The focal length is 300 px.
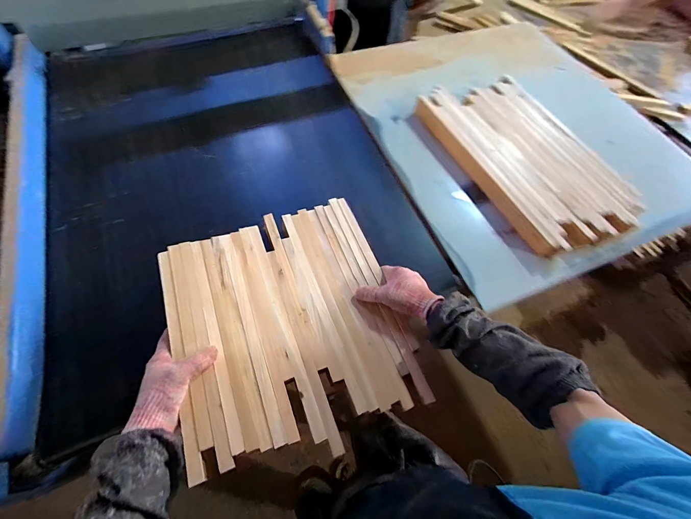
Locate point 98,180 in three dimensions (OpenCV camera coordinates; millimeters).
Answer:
(-595, -191, 731)

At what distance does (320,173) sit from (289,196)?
11.4 centimetres

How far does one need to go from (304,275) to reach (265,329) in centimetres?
12.7

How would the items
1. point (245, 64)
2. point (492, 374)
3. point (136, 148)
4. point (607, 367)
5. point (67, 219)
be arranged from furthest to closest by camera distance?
point (607, 367) → point (245, 64) → point (136, 148) → point (67, 219) → point (492, 374)

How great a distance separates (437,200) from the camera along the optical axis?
839 millimetres

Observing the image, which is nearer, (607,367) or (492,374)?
(492,374)

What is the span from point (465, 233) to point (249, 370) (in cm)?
62.2

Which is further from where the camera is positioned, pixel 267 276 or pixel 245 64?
pixel 245 64

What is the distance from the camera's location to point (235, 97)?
90.5 cm

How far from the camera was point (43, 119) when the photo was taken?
776 millimetres

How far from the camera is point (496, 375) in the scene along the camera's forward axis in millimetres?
456

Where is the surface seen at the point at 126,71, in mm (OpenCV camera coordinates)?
(-628, -537, 868)

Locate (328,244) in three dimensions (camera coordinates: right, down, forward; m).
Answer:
(-0.034, -0.030, 0.628)

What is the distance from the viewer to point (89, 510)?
0.323 metres

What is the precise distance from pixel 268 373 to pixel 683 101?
2.046 meters

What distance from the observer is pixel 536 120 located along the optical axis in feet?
2.683

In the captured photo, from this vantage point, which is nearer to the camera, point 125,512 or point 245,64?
point 125,512

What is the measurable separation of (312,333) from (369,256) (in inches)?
7.69

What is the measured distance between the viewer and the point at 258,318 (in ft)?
1.739

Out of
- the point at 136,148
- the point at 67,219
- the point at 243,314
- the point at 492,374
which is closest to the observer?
the point at 492,374

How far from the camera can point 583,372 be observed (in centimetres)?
40.9

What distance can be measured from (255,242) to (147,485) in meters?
0.397

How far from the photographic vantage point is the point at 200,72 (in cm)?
97.8
